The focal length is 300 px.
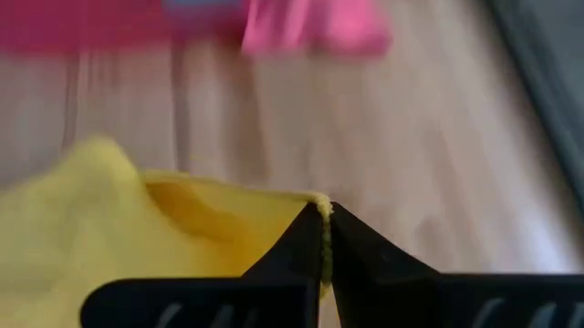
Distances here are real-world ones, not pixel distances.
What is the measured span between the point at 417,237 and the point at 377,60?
207 mm

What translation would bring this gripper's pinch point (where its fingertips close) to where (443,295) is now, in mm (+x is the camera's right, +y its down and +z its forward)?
(7, -3, -74)

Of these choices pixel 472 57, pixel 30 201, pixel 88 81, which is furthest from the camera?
pixel 472 57

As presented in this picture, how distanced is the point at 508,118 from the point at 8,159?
522mm

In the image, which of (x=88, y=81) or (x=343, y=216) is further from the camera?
(x=88, y=81)

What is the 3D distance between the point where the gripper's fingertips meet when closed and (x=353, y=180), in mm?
197

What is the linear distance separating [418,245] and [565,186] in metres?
0.203

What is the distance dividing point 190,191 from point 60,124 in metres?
0.144

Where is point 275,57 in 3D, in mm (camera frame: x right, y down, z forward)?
(-25, -122, 333)

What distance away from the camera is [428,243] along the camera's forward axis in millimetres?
291

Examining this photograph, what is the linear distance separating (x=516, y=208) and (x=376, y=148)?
167 millimetres

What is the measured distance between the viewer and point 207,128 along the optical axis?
295mm

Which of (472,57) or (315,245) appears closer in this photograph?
(315,245)

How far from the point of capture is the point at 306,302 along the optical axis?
36 mm

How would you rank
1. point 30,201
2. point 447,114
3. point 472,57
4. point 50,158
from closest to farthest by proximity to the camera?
point 30,201 → point 50,158 → point 447,114 → point 472,57

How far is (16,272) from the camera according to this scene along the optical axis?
228mm

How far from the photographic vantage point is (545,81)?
381 millimetres

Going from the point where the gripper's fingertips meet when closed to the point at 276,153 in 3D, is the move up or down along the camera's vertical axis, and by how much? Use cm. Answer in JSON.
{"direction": "up", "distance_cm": 3.1}

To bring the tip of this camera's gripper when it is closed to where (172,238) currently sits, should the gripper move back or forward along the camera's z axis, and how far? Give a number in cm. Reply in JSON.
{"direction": "forward", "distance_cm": 14.7}

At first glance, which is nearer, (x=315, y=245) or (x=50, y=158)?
(x=315, y=245)

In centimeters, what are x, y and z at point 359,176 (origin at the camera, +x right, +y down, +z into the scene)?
(6.4, 1.1, 30.3)

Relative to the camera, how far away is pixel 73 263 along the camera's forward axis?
0.238 m

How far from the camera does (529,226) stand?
0.313 m

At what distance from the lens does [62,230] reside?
0.242m

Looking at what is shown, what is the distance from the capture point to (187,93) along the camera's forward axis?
304 millimetres

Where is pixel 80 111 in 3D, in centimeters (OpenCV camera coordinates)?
(-20.8, -5.2, 28.2)

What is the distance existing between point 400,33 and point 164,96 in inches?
11.45
